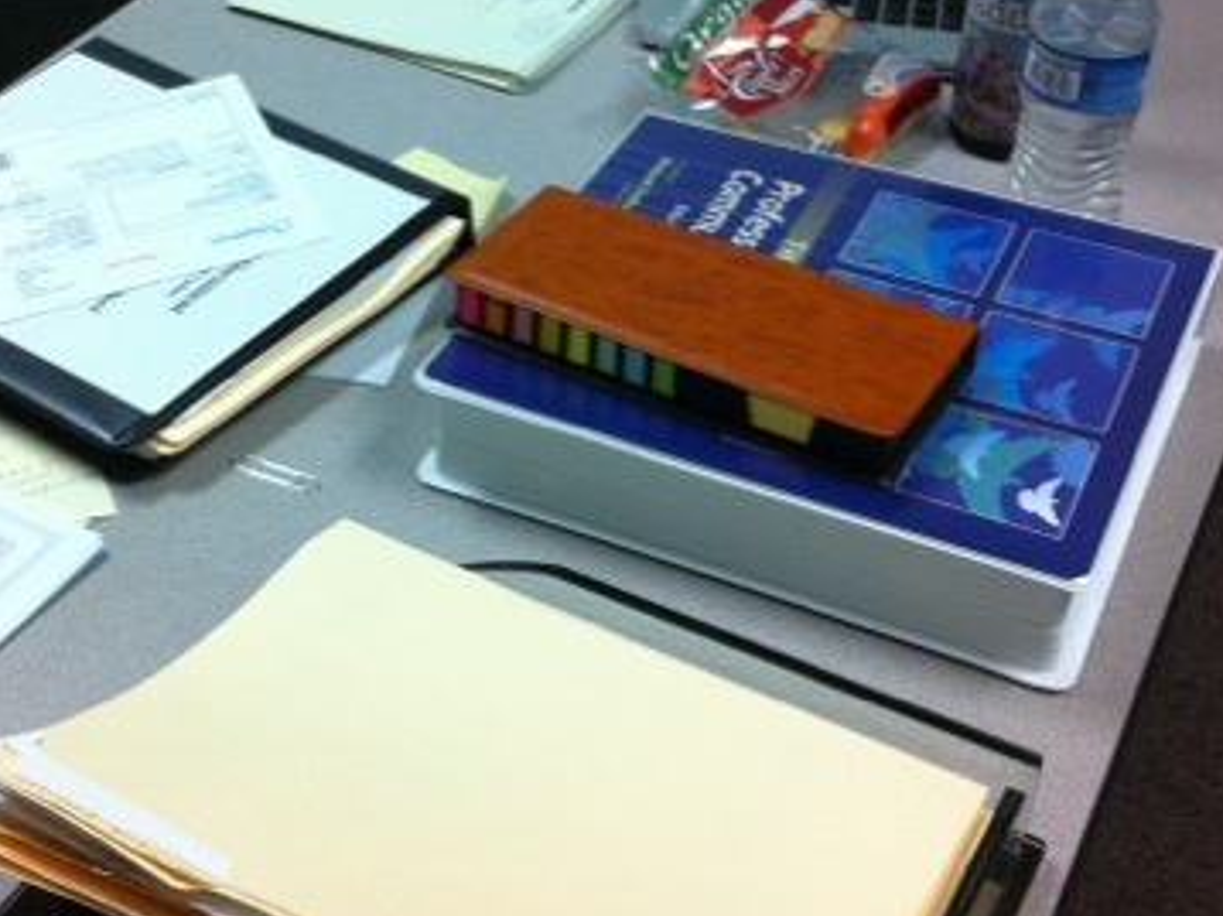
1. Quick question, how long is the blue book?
30.1 centimeters.
